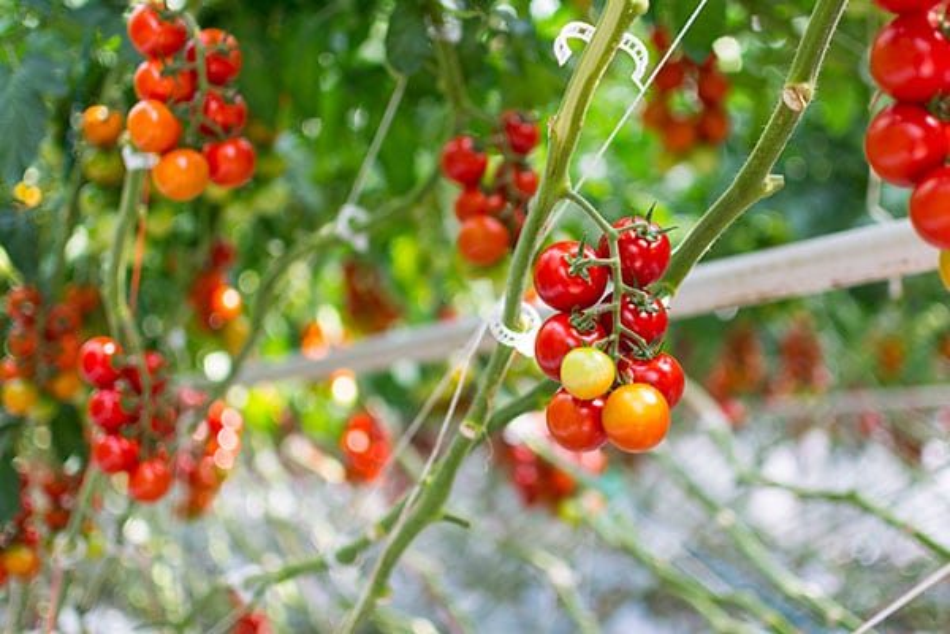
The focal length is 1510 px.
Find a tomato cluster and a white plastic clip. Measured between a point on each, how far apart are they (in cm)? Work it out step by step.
Tomato cluster: pixel (607, 346), depth ≈ 58.3 cm
White plastic clip: pixel (588, 34), depth ≈ 60.5 cm
Difference in the image plane ≈ 12.5 cm
Depth difference = 60.5 - 58.3 = 2.2 cm
Straight-line distance = √(difference in the image plane² + depth difference²) = √(12.5² + 2.2²) = 12.7 cm
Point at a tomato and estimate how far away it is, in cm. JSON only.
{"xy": [904, 143], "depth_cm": 51.9}
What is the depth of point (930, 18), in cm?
52.4
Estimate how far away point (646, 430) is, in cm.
56.0
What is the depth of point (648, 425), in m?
0.560
